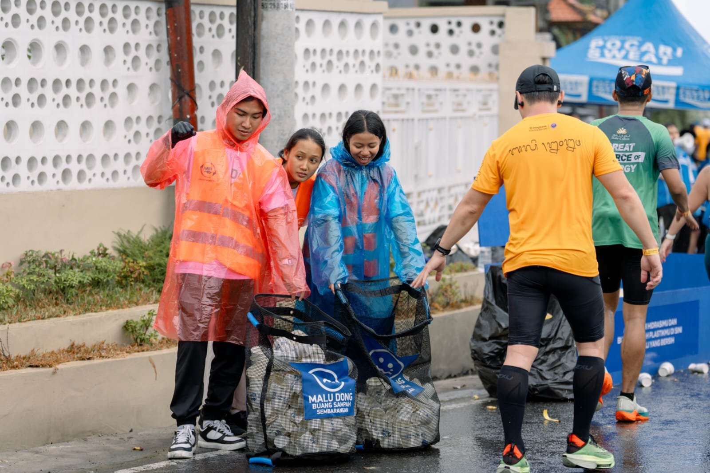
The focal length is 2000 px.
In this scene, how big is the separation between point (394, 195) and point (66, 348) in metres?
2.13

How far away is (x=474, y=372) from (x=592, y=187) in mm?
4828

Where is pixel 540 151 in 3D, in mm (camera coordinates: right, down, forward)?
(835, -380, 8969)

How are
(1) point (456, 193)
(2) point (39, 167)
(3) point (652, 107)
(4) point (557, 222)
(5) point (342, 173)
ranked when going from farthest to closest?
(3) point (652, 107)
(1) point (456, 193)
(2) point (39, 167)
(5) point (342, 173)
(4) point (557, 222)

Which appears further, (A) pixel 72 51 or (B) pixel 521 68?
(B) pixel 521 68

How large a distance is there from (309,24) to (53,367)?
6.90 meters

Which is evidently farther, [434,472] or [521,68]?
[521,68]

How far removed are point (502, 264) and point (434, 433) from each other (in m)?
1.24

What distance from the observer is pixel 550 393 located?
1270 centimetres

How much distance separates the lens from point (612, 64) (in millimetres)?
29234

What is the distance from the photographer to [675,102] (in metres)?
28.1

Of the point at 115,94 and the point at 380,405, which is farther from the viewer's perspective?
the point at 115,94

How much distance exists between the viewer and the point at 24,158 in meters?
13.1

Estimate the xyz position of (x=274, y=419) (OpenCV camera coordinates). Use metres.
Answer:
(-0.38, 0.88, 9.58)

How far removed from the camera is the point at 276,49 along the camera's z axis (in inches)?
564

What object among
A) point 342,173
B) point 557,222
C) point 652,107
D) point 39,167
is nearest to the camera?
point 557,222

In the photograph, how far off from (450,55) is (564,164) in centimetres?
1453

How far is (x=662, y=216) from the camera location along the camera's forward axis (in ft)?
75.6

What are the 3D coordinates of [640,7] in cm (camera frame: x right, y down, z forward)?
(453, -364, 3173)

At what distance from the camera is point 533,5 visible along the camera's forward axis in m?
55.2

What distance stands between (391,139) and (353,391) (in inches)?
388

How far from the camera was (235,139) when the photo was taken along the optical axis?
1006cm

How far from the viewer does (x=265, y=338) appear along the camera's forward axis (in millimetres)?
9742
